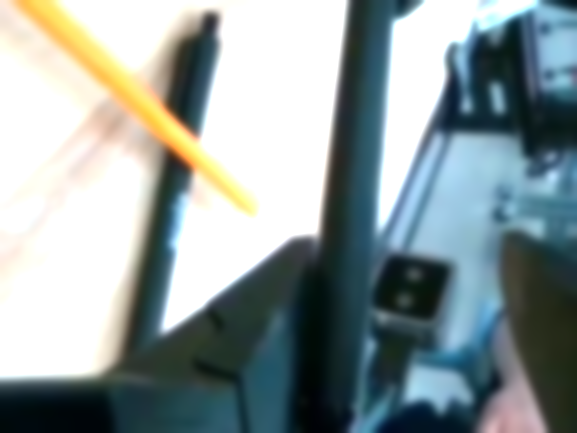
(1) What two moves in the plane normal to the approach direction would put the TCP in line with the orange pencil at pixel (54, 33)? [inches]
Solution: 3.3 inches to the left, 1.4 inches up
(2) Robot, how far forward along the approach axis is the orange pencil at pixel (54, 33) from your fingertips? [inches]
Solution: About 1.7 inches
